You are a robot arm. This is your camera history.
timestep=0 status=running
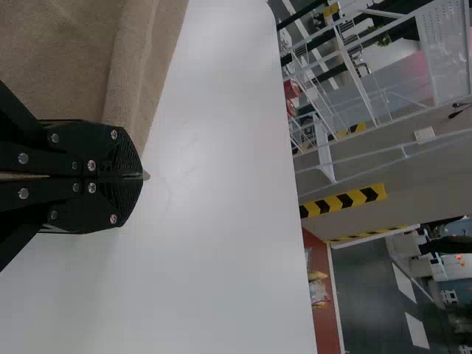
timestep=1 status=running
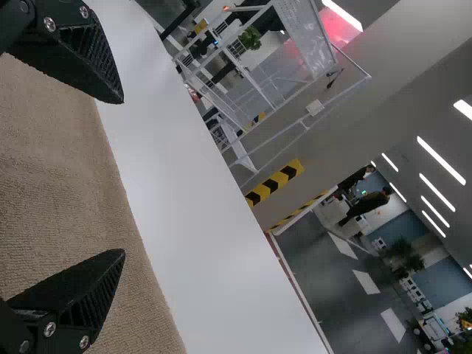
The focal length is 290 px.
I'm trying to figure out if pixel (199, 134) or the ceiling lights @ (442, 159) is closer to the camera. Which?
pixel (199, 134)
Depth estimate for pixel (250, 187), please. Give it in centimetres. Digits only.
254
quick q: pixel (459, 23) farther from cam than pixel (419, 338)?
no
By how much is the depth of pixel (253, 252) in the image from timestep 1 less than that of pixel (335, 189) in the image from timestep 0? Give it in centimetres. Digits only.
187
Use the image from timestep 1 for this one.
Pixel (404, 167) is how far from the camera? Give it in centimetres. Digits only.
699
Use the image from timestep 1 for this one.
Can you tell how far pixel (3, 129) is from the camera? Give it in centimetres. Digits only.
24
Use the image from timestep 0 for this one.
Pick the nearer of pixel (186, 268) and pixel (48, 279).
pixel (48, 279)
